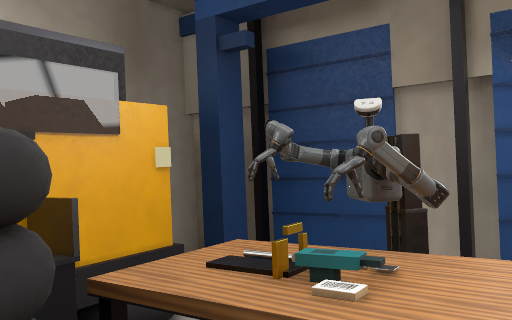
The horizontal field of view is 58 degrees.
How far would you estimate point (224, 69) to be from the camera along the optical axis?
15.519 ft

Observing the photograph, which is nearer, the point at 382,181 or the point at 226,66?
the point at 382,181

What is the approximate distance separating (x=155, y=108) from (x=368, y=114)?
6.770 ft

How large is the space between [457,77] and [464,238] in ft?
4.724

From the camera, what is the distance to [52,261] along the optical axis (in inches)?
64.18

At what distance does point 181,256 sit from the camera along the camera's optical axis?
74.86 inches

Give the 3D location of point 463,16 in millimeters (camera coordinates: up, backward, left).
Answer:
(1294, -4162, -1870)

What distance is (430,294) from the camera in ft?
4.070

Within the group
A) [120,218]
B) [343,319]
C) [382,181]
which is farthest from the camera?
[120,218]

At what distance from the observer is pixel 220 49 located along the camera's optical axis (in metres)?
4.669

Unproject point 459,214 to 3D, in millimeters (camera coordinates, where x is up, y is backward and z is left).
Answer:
(-489, -4142, -1825)

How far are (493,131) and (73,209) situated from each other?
3650mm

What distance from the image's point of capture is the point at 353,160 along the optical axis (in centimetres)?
152.1

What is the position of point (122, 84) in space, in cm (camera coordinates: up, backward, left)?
(57.5, -351.9, 101.7)

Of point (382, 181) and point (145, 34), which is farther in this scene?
point (145, 34)

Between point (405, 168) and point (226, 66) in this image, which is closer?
point (405, 168)

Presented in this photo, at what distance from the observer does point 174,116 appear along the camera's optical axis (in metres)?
6.101

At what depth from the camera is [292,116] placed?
17.418 feet

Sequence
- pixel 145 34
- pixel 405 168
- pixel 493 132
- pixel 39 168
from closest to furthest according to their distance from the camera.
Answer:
pixel 39 168
pixel 405 168
pixel 493 132
pixel 145 34

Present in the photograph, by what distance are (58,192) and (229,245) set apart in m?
1.448

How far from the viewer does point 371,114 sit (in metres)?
2.098

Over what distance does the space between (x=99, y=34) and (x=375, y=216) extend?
11.868 ft

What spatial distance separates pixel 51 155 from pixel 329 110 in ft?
9.888
